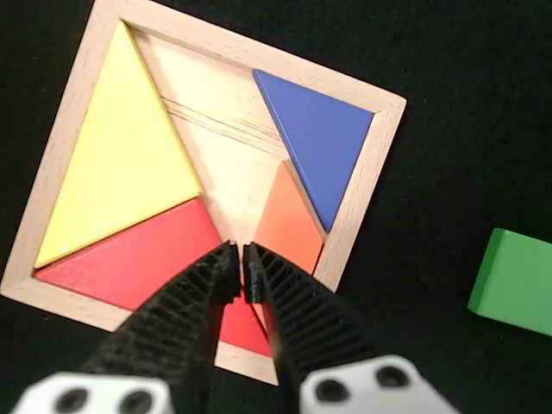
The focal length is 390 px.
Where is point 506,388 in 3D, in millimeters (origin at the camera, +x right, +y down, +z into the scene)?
(98, 78, 162)

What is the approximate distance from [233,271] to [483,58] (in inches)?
5.05

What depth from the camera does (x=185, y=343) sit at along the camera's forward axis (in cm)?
8.6

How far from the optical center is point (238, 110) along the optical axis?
5.96 inches

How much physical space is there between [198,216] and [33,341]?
83 millimetres

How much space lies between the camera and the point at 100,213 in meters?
0.146

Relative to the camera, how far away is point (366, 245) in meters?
0.157

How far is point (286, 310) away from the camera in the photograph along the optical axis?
9.8 cm

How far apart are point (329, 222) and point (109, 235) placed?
8.3 centimetres

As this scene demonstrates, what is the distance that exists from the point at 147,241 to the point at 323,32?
4.13 inches

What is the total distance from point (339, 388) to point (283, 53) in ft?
0.377

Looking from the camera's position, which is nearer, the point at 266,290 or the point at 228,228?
the point at 266,290

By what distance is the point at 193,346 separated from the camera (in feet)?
0.281

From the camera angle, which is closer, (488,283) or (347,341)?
(347,341)

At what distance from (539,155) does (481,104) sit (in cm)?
3.2

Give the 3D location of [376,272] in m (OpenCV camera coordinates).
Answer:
(0.042, 0.029, 0.158)

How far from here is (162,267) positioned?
0.148 meters

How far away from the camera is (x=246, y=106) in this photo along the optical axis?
15.1 cm

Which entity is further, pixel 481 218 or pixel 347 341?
pixel 481 218

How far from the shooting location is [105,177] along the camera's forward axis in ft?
0.477

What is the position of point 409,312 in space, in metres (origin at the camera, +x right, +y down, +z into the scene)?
(0.056, 0.045, 0.159)
